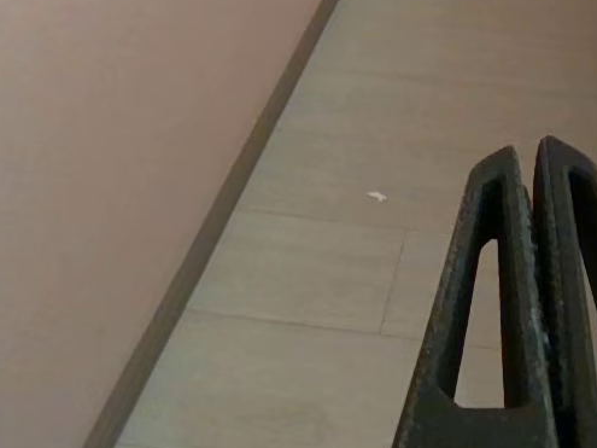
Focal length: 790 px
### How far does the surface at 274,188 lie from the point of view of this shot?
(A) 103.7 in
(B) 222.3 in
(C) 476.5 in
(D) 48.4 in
D

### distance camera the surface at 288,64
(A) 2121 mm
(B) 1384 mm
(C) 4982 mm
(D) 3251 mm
B

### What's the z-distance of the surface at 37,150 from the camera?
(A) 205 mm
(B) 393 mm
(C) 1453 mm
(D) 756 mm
D

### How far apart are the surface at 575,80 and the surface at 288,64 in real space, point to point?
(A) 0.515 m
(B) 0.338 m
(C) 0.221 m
A

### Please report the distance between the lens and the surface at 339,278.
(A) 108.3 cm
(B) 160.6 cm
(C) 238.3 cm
A

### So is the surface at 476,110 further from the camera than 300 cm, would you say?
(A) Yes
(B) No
B

